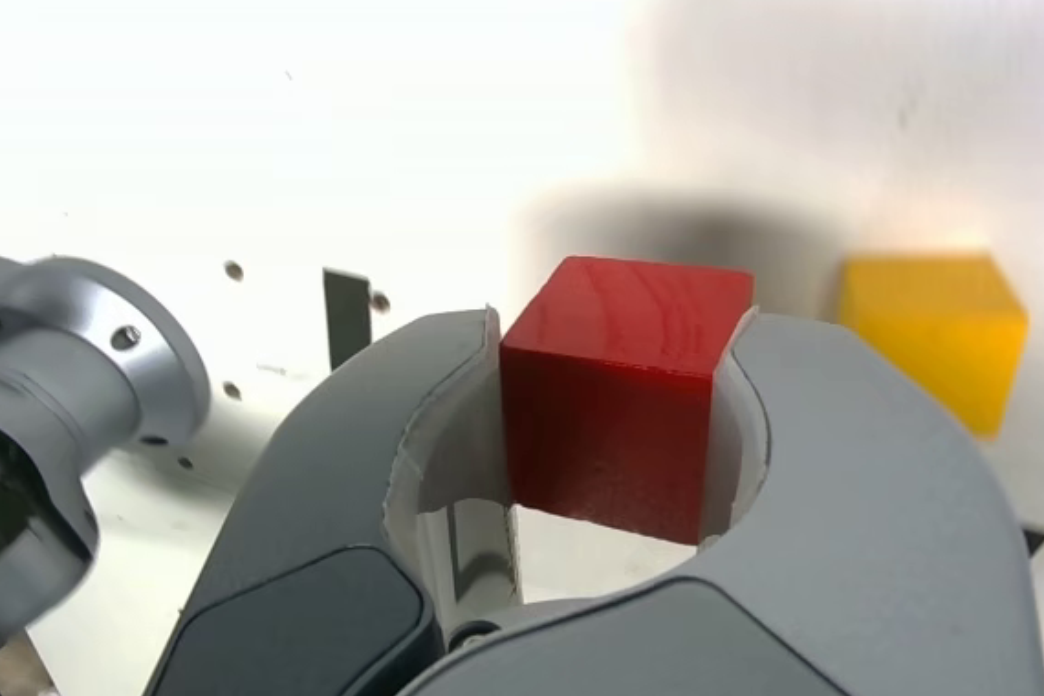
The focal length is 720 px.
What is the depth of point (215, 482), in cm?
37.9
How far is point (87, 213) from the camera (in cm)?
29.6
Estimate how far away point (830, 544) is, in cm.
6.6
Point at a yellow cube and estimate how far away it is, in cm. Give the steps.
Position in the image: (935, 330)
Opposite edges: (870, 254), (1015, 372)
Size in the image = √((1015 − 870)² + (372 − 254)²) = 187 px
Actual size ≈ 5.3 cm
Distance from the camera = focal length × actual size / size in the image = 720 × 5.3 / 187 = 20.4 cm
